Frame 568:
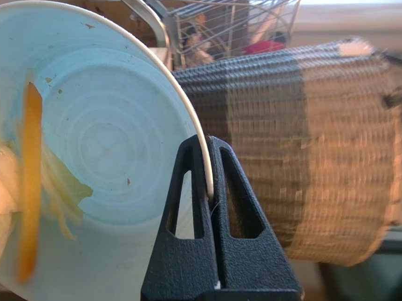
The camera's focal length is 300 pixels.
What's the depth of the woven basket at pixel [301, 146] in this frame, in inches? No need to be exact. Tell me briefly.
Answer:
Roughly 19 inches.
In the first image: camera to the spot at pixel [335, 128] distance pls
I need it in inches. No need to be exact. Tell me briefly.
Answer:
It's about 19 inches away.
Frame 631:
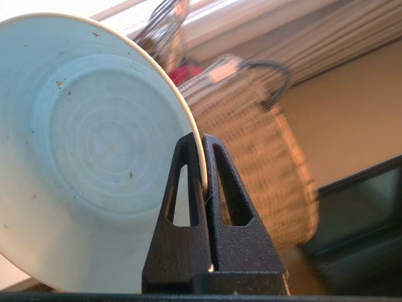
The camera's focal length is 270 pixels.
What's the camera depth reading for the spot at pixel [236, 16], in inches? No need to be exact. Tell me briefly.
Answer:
Looks like 47 inches.
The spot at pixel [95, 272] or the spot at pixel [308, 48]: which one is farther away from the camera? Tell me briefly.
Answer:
The spot at pixel [308, 48], it's more distant.
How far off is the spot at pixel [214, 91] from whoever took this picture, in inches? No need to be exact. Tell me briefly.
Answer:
Roughly 20 inches.
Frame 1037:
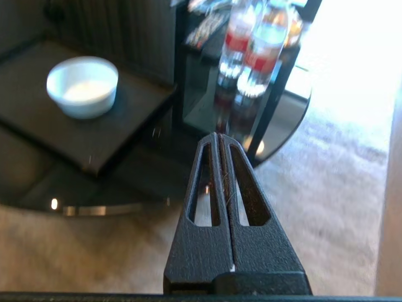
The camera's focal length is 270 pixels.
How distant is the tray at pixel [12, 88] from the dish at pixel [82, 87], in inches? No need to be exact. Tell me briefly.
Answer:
About 5 inches, straight-line.
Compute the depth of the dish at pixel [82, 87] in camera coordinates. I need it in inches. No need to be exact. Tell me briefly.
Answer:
Maybe 21 inches.
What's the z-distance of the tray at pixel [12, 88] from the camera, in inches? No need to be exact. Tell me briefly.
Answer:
It's roughly 20 inches from the lens.
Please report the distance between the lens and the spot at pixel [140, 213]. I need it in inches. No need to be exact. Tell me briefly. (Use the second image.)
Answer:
Approximately 7 inches.
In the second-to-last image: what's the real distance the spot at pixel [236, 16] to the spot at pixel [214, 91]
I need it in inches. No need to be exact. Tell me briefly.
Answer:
It comes to 33 inches.
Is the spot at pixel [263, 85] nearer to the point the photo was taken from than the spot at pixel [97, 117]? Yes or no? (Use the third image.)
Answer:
no
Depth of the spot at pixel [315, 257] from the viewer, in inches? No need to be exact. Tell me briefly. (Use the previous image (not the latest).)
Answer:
Estimated at 28 inches.
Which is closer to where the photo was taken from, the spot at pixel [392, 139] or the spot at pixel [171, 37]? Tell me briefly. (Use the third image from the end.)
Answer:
That's the spot at pixel [392, 139].
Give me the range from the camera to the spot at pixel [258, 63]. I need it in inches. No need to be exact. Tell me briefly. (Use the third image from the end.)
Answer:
Maybe 21 inches.
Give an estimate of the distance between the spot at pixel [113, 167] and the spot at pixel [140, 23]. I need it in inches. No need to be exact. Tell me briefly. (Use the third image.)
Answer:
That's roughly 18 inches.
